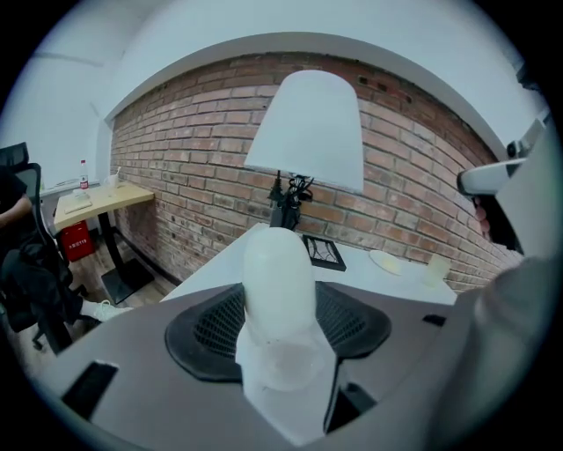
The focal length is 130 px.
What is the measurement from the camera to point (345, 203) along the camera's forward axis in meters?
0.424

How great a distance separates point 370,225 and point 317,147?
0.402m

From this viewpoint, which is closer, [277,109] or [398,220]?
[277,109]

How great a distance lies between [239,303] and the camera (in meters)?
0.086

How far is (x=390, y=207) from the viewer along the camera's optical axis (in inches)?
15.27

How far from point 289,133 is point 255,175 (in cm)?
34.4

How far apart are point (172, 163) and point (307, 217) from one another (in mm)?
708

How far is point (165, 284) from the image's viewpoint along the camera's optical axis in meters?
0.771

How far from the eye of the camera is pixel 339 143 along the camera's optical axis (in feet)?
0.499

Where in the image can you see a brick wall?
(422, 212)

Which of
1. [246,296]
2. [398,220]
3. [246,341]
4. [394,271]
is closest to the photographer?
[246,296]

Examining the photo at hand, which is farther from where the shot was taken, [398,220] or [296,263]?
[398,220]

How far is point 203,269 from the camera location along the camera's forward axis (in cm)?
21.6

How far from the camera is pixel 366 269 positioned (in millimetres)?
323

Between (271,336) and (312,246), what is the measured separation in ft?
1.021

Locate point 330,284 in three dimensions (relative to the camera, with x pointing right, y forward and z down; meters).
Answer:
(0.034, 0.083, 0.043)

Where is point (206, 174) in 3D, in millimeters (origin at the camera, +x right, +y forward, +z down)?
(-323, 507, -207)

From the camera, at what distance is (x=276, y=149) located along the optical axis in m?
0.148
